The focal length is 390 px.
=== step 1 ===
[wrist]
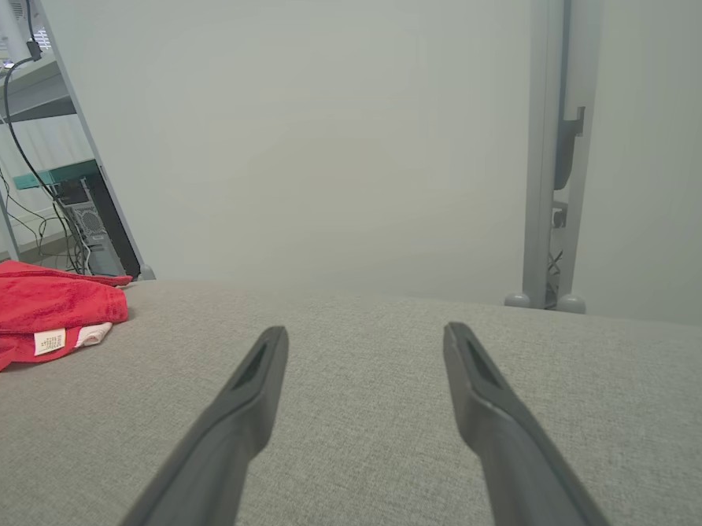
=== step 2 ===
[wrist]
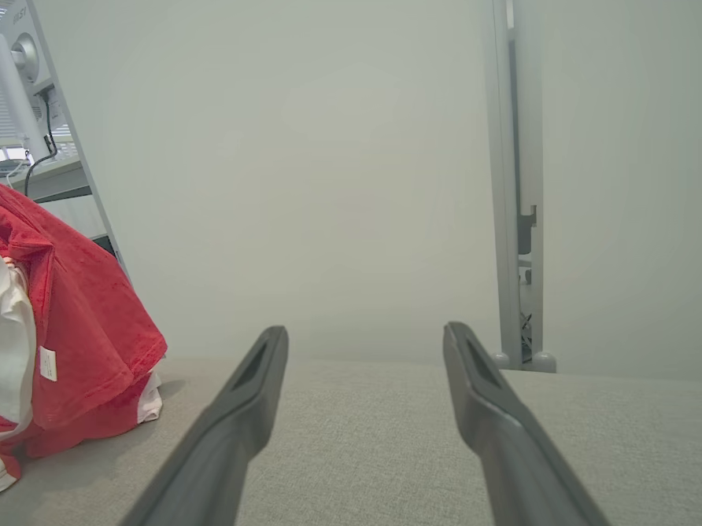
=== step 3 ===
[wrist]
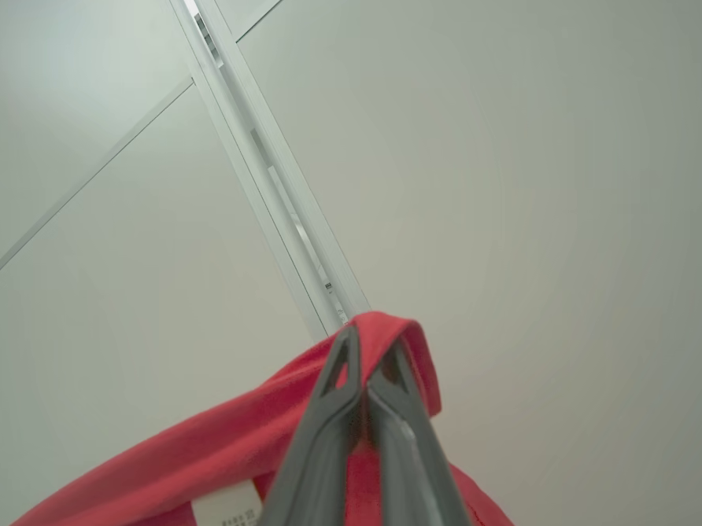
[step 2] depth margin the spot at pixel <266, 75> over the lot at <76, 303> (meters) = 0.326
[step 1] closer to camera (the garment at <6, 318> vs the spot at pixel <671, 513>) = spot at pixel <671, 513>
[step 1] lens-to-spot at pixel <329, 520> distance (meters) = 0.166
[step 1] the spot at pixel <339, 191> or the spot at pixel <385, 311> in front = spot at pixel <385, 311>
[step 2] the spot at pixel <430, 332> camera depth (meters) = 0.716
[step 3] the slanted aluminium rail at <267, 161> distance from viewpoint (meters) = 0.440
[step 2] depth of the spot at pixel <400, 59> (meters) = 0.590
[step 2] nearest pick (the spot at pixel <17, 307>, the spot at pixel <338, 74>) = spot at pixel <17, 307>
